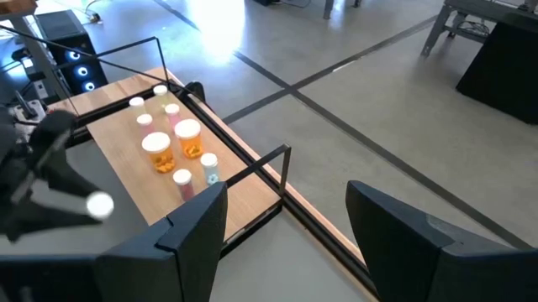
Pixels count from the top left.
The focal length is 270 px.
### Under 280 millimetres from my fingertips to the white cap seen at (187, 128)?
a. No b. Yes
a.

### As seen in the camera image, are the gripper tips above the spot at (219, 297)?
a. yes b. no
a.

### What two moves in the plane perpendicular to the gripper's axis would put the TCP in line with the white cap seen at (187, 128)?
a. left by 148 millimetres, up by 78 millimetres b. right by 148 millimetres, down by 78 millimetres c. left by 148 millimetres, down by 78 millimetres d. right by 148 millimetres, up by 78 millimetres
c.

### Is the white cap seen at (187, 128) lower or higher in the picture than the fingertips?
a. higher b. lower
a.

